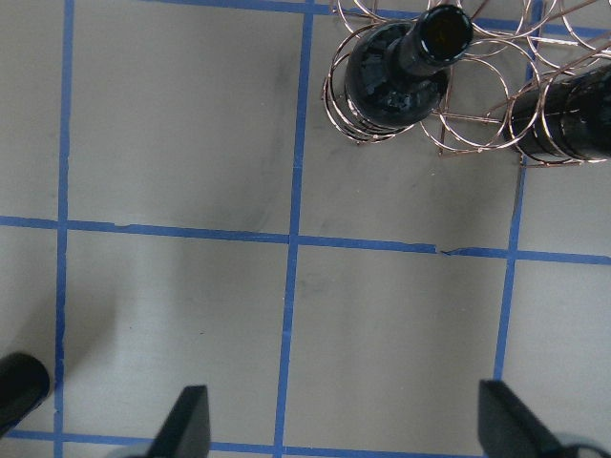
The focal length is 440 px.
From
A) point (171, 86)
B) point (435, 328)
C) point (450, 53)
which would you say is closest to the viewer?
point (450, 53)

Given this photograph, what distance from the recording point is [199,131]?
458 millimetres

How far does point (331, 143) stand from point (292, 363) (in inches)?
9.52

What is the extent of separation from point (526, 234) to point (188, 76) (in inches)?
15.51

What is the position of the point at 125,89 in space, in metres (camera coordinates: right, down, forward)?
(-0.191, -0.141, 0.453)

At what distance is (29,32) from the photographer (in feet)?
1.46

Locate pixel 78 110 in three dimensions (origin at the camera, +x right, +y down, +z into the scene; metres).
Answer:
(-0.239, -0.120, 0.454)

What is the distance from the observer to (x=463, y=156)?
46.7cm

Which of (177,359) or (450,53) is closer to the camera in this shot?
(450,53)

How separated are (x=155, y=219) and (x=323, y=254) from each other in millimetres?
182

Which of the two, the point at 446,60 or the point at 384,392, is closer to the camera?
the point at 446,60

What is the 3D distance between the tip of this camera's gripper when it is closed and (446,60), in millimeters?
164

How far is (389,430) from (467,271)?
199mm

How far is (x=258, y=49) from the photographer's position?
1.482ft

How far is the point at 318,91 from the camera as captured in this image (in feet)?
1.50

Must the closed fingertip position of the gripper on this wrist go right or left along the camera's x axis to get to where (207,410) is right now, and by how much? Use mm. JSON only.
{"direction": "left", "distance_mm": 45}

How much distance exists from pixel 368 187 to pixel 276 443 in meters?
0.30

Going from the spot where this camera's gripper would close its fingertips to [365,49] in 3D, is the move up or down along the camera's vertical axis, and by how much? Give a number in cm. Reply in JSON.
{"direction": "up", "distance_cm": 17.8}

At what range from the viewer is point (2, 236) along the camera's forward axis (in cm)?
46.5

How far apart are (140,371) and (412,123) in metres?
0.39

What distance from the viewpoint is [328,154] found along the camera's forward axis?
0.46 metres

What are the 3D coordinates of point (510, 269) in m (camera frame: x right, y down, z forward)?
(0.217, 0.047, 0.480)

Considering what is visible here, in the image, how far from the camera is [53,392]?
1.584 feet

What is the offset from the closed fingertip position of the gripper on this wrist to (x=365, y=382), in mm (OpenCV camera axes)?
(49, 113, 329)

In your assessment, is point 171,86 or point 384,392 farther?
point 384,392

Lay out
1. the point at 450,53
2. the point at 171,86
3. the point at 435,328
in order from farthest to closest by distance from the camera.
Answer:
the point at 435,328 → the point at 171,86 → the point at 450,53

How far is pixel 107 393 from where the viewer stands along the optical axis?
48.4cm
